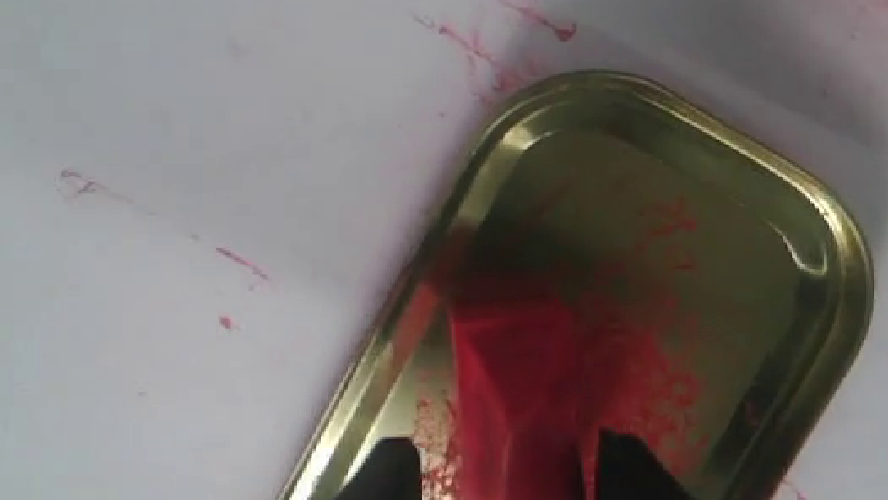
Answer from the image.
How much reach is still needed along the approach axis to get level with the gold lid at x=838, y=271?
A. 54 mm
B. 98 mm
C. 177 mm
A. 54 mm

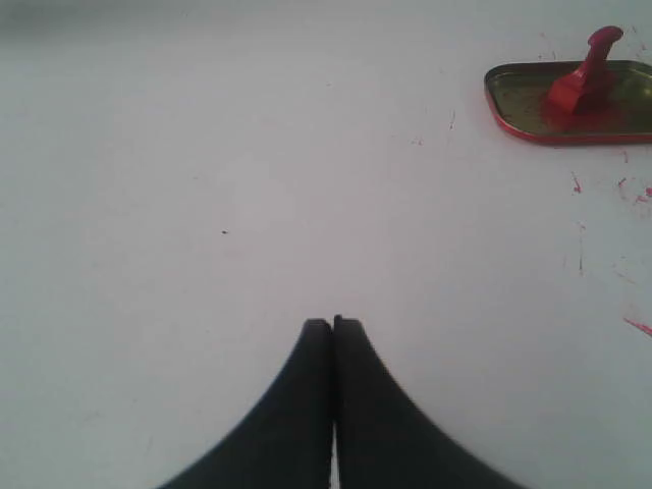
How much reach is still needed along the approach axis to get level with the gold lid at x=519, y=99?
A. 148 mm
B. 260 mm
B. 260 mm

